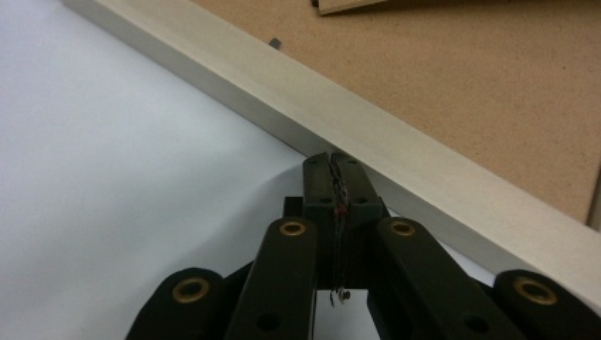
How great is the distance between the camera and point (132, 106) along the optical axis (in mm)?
151

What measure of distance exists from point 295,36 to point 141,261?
0.446ft

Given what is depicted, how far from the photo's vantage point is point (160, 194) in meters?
0.136

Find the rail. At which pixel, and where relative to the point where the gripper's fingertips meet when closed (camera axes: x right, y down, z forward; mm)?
(397, 170), offset (24, -7, -7)

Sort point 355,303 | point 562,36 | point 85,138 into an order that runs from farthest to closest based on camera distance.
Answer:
point 562,36 > point 85,138 > point 355,303

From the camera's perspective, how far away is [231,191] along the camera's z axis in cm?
13.0

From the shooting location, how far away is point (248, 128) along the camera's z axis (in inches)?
5.73

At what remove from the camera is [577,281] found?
0.321 feet

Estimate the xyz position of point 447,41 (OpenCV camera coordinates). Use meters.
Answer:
(0.086, -0.076, 0.180)

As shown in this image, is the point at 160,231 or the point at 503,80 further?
the point at 503,80

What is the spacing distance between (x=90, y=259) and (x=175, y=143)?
0.059 metres

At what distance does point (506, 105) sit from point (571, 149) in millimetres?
40

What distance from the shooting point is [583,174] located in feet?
0.503

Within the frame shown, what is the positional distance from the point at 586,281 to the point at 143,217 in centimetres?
16.3

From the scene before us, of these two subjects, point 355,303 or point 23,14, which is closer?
point 355,303

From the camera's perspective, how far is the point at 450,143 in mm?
150

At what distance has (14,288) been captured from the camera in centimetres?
11.5

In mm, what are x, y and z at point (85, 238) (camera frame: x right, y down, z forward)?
(-89, 28, 126)
